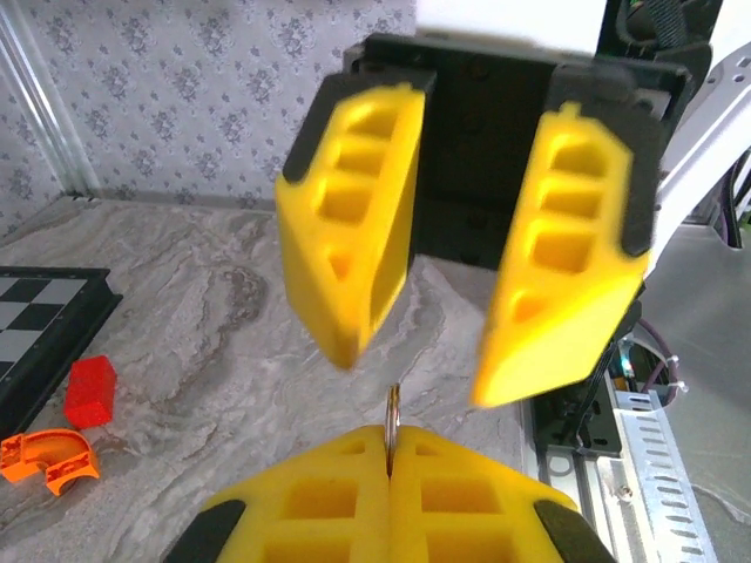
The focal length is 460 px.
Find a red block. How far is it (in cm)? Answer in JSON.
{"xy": [89, 398], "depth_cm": 40.1}
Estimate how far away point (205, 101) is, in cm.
68.8
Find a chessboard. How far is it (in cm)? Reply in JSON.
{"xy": [53, 307], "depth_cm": 47.6}
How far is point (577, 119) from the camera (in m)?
0.10
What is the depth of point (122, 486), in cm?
36.9
